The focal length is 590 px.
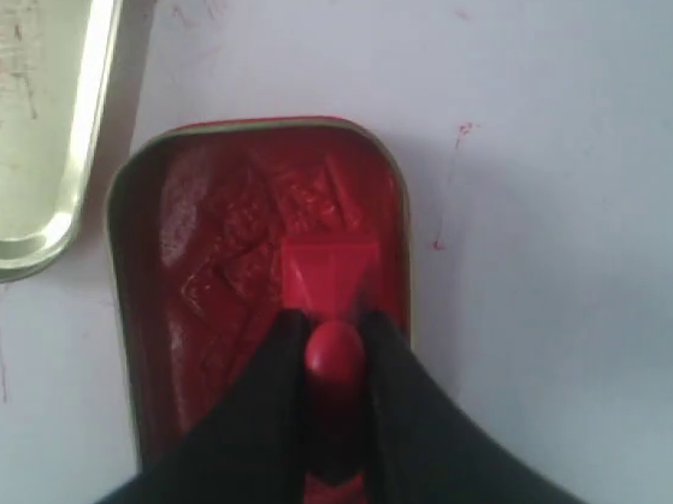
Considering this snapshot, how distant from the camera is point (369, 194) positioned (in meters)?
0.175

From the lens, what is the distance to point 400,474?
7.1cm

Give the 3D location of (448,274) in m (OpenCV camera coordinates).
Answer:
(0.035, 0.007, 0.189)

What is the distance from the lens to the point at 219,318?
179mm

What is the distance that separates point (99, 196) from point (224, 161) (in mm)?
40

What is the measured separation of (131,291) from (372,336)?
9.5cm

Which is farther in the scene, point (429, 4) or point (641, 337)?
point (641, 337)

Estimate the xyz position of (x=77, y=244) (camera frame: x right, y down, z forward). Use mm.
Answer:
(-78, -2, 180)

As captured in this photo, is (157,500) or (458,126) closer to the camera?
(157,500)

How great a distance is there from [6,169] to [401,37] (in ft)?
0.402

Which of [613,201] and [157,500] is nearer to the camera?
[157,500]

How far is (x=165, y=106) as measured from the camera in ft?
0.570

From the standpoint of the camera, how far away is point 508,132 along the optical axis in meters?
0.181

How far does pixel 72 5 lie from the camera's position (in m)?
0.166

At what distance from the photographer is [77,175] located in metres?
0.174

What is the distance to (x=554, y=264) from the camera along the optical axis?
7.48 inches

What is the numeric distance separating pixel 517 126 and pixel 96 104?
12.5 cm
